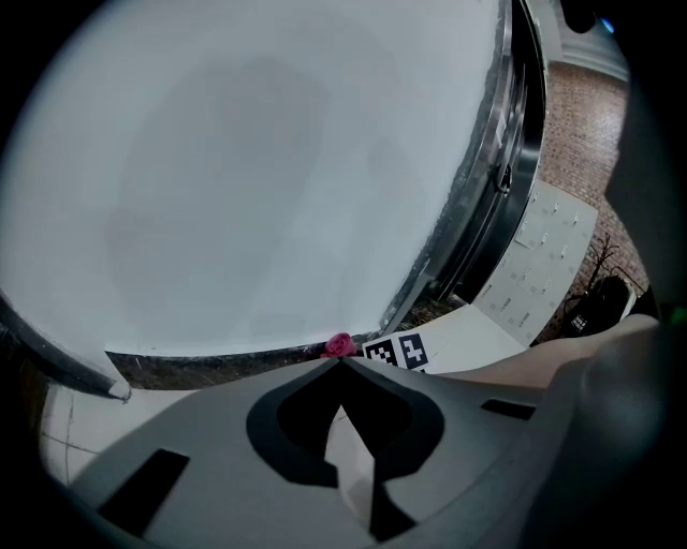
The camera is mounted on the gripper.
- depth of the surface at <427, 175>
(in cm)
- 24.7 centimetres
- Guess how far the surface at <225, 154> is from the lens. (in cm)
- 11.3 centimetres
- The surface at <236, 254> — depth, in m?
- 0.166 metres
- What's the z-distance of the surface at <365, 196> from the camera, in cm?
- 21.2 centimetres
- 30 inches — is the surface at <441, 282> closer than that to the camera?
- no
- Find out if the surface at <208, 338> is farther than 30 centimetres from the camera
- no
